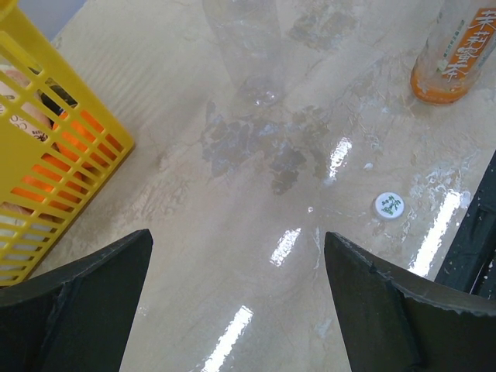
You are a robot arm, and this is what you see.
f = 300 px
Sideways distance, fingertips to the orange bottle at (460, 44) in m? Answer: right 0.195
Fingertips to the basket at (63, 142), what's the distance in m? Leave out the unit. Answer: 0.269
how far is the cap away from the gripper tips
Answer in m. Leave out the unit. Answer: 0.228
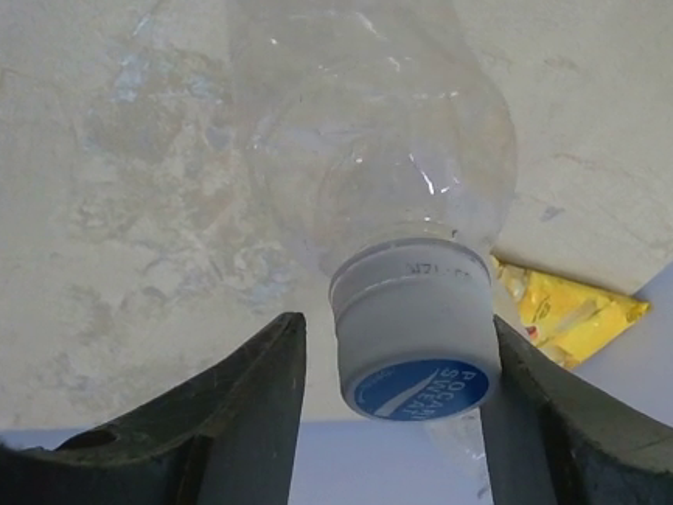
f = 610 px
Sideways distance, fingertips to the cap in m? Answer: right 0.004
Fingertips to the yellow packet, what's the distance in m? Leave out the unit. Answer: 0.423
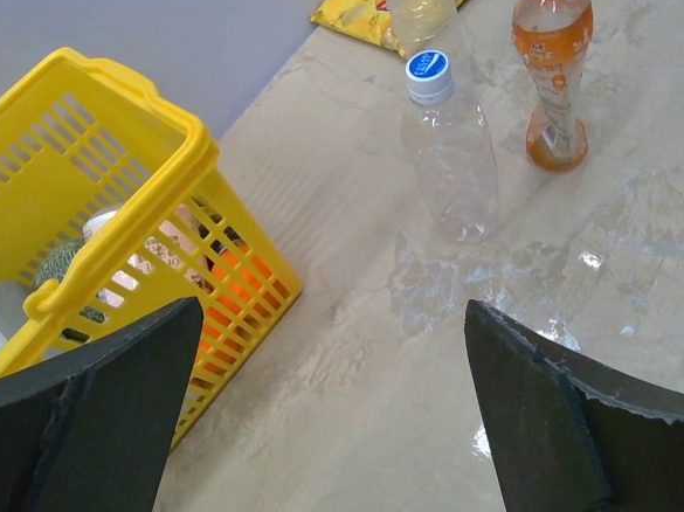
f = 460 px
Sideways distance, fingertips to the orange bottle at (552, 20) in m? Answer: right 0.152
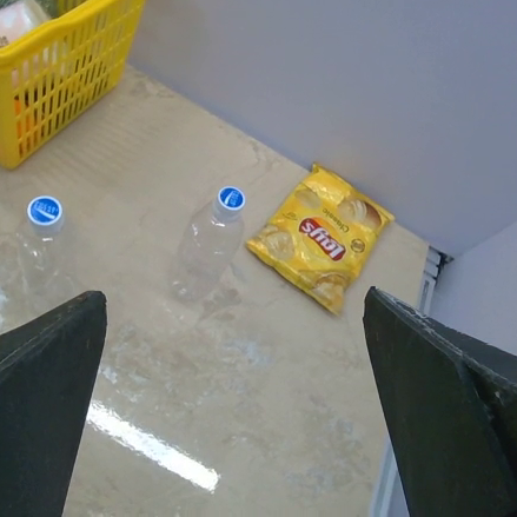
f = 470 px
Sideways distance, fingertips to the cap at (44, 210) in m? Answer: left 0.171
